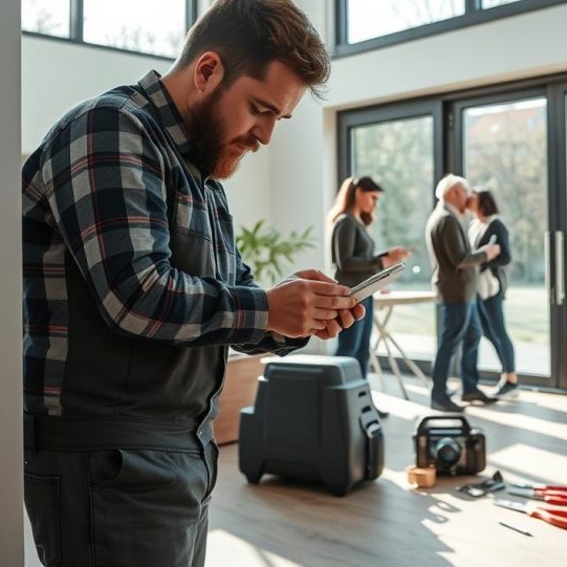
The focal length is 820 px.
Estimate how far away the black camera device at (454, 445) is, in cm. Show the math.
Endpoints: (413, 445), (486, 445)
True span ≈ 33.5 cm
Span in the image = 486 − 413 = 73 px
Distance = focal length × true span ÷ span in the image = 820 × 33.5 ÷ 73 = 376.3 cm
